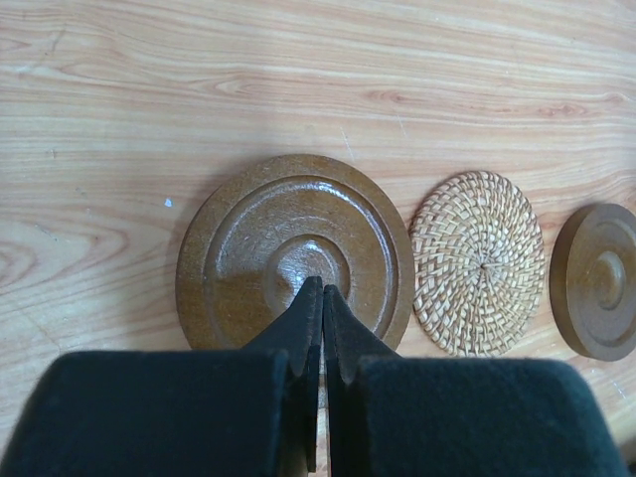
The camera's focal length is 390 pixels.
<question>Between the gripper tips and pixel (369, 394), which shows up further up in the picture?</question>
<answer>The gripper tips</answer>
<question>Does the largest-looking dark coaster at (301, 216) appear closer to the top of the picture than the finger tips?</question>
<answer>Yes</answer>
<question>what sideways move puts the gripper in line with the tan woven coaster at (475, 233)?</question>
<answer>8.4 centimetres right</answer>
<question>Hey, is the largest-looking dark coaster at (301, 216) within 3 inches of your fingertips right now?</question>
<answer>Yes</answer>
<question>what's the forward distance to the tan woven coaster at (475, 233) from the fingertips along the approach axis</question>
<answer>Approximately 6.3 centimetres</answer>
